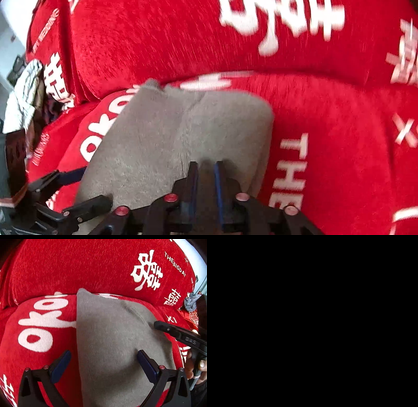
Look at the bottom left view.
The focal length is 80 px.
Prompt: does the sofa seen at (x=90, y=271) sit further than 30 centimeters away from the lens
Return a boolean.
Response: false

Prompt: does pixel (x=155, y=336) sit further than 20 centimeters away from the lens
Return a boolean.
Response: false

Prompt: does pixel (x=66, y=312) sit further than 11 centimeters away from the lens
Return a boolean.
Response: true

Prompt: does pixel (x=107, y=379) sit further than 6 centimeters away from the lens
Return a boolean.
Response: true

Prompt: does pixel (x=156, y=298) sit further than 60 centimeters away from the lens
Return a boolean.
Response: false

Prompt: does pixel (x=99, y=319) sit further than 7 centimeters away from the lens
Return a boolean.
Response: true

